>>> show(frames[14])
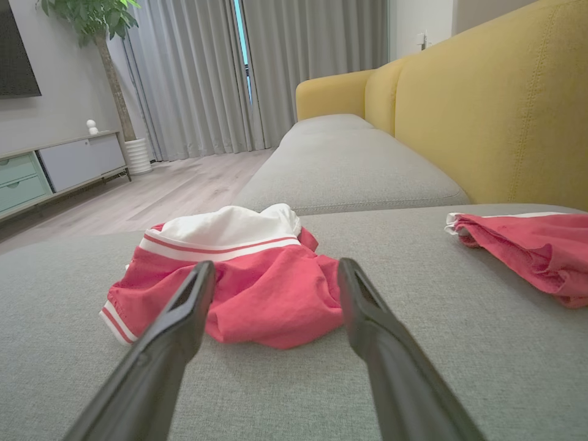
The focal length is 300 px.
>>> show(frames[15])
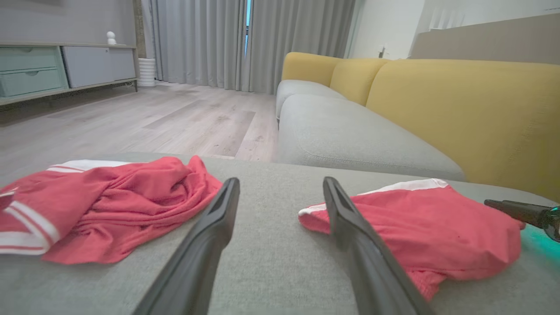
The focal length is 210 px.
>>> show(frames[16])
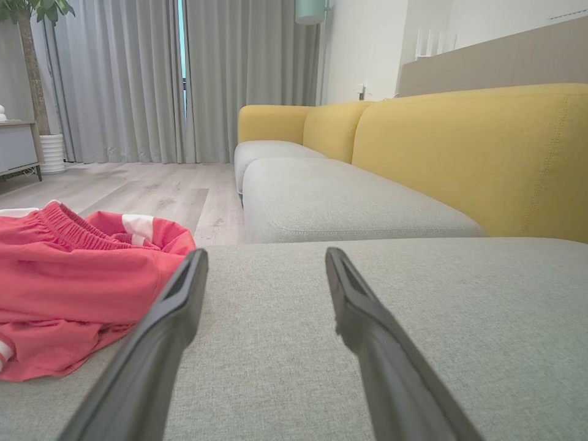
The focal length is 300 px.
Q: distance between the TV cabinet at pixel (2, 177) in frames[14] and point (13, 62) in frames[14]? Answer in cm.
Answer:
102
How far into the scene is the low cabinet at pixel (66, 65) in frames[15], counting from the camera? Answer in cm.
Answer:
159
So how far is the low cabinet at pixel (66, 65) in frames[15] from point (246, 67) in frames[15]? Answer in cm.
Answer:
235
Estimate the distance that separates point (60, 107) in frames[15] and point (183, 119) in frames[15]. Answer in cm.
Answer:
106
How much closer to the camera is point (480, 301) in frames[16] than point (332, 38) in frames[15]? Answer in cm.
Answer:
295
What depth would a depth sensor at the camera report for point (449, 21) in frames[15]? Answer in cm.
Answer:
148
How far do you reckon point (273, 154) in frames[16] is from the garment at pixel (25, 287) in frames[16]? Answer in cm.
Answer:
167
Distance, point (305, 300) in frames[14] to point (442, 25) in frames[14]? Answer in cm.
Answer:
209
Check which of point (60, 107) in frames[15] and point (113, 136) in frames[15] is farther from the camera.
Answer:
point (60, 107) in frames[15]
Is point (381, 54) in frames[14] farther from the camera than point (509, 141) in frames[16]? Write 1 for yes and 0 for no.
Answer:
1
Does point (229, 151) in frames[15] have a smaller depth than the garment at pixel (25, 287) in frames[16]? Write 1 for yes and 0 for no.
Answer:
0
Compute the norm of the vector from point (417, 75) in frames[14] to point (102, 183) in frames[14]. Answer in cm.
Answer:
317
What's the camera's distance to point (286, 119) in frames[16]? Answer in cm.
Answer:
284
